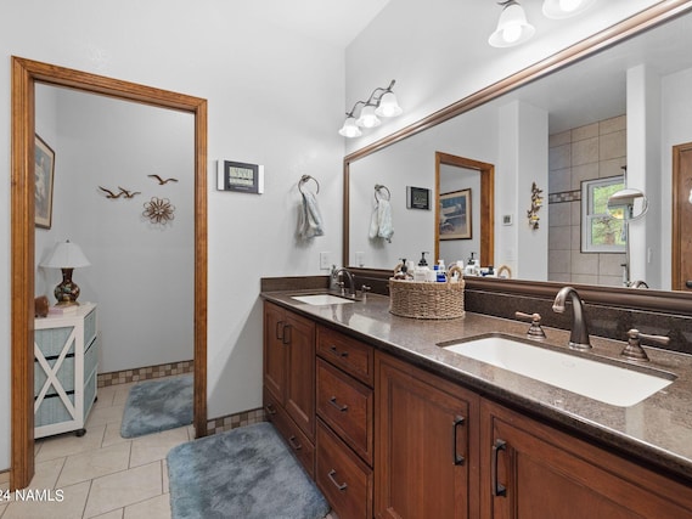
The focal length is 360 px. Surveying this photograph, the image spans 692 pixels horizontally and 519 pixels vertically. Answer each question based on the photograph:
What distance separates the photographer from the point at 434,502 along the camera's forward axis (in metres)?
0.94

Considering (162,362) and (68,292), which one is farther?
(162,362)

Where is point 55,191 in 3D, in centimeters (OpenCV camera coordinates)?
(-219, -51, 275)

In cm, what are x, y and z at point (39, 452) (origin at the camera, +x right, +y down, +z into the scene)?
(-169, 107, 202)

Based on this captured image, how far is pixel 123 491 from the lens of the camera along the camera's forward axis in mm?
1694

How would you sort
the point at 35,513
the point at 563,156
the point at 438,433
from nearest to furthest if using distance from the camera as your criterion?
the point at 438,433 → the point at 563,156 → the point at 35,513

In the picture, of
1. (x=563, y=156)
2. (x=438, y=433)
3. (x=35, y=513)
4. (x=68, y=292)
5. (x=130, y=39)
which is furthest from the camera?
(x=68, y=292)

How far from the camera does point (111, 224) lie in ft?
9.82

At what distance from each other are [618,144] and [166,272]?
130 inches

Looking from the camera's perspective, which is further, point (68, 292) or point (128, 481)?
point (68, 292)

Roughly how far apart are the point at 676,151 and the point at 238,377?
236 cm

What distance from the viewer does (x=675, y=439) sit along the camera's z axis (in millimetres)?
534

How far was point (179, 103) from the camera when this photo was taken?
2.12 m

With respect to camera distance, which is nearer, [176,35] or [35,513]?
[35,513]

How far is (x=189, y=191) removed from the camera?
329 centimetres

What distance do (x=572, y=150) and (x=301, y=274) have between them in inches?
69.6

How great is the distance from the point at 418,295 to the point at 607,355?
0.67 meters

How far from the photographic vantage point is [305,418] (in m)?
1.68

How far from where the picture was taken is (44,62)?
1.80 m

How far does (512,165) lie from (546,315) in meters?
0.63

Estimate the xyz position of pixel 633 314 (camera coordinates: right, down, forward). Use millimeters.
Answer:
(894, 170, 1086)

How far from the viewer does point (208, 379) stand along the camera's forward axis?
87.4 inches

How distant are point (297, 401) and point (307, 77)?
2.15 meters
